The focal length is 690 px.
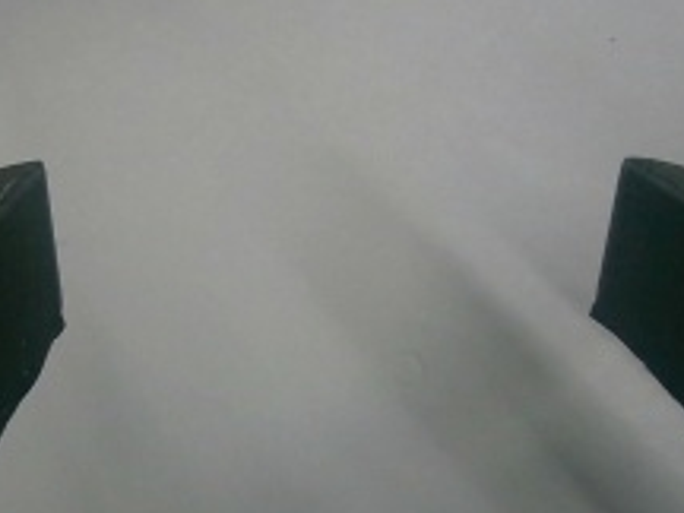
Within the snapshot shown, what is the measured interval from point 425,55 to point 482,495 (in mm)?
102

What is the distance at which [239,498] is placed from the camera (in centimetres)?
14.1

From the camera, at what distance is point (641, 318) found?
91 millimetres

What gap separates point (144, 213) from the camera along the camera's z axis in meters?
0.171

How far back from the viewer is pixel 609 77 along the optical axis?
6.23 inches

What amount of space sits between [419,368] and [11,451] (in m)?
0.095

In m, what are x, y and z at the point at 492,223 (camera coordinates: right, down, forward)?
(0.032, -0.007, 0.151)

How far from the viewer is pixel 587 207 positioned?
14.8 centimetres

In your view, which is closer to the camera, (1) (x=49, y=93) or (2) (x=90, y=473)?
(2) (x=90, y=473)

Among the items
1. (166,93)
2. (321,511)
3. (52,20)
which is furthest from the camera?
(52,20)

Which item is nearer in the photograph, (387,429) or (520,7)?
(387,429)

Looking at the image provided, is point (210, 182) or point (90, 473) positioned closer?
point (90, 473)

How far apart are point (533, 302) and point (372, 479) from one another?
48 millimetres

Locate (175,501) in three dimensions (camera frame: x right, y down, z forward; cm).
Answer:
(-3.5, 5.1, 14.3)

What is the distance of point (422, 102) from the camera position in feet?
0.545

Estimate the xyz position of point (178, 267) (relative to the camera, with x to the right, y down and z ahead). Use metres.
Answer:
(-0.039, 0.003, 0.163)

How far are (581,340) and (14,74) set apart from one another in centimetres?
17.4

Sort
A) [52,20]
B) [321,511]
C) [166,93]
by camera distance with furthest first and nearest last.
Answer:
[52,20] → [166,93] → [321,511]

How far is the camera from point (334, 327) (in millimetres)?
150

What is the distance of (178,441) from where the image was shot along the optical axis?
14.7cm

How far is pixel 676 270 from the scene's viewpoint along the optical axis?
0.082 metres

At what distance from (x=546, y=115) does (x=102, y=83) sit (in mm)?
120

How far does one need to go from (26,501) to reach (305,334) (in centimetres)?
7.2
